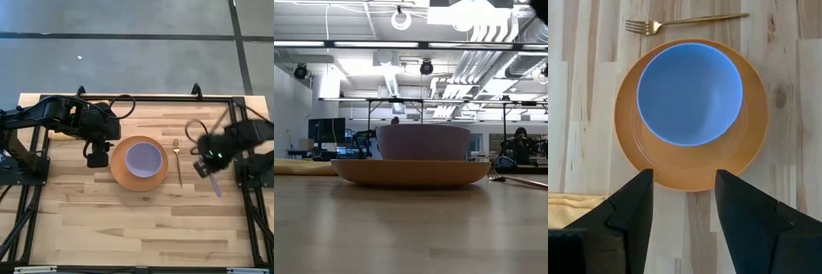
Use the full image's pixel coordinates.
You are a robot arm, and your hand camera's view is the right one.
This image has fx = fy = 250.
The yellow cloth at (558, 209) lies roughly 15.6 inches from the fingertips.
